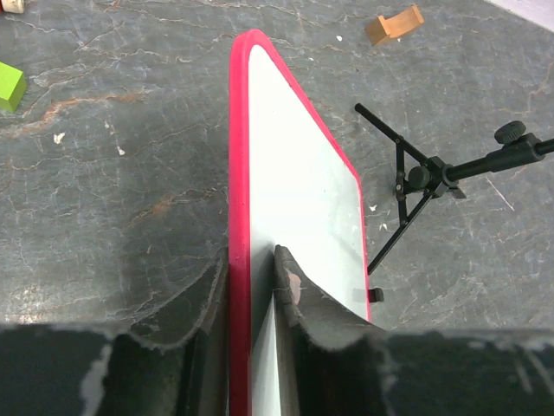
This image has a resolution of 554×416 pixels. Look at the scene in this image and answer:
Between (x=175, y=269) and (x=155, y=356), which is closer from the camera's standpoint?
(x=155, y=356)

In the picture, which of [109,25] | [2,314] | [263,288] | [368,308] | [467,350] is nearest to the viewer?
[467,350]

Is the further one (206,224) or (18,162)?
(206,224)

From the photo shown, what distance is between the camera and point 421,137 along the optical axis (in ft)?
1.561

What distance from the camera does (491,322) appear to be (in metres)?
0.476

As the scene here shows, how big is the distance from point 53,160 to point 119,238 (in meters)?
0.079

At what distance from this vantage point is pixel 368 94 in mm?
446

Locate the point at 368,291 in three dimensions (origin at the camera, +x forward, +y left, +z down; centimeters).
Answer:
(37.8, -9.0, 8.3)

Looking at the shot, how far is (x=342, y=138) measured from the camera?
41.7cm

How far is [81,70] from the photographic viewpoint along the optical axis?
301 mm

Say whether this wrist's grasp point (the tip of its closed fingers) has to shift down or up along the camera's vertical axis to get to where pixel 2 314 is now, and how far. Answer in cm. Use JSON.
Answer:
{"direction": "down", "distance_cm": 5.5}

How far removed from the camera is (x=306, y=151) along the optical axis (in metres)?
0.219

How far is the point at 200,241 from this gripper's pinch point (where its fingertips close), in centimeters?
18.4

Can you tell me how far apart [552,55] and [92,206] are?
77.3 centimetres

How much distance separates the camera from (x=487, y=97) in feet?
1.819

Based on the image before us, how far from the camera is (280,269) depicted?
11.9cm

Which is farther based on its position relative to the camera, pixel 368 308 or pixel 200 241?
pixel 368 308

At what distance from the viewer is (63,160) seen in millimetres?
284

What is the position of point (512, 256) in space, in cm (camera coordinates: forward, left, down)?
(51.8, -31.8, 6.5)

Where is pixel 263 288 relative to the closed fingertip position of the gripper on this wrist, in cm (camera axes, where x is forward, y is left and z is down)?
(-1.3, -0.5, 1.0)

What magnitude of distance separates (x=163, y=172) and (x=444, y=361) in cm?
31.1

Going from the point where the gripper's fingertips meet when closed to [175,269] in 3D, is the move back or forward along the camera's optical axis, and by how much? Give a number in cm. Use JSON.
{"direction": "forward", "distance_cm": 16.1}

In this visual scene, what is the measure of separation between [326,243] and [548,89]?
0.606 m

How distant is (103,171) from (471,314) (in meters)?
0.441

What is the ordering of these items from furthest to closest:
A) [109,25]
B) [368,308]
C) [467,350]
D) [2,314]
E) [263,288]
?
1. [368,308]
2. [109,25]
3. [2,314]
4. [263,288]
5. [467,350]

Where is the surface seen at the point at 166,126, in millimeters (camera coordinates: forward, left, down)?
(327, 98, -72)

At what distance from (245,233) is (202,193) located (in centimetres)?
21.2
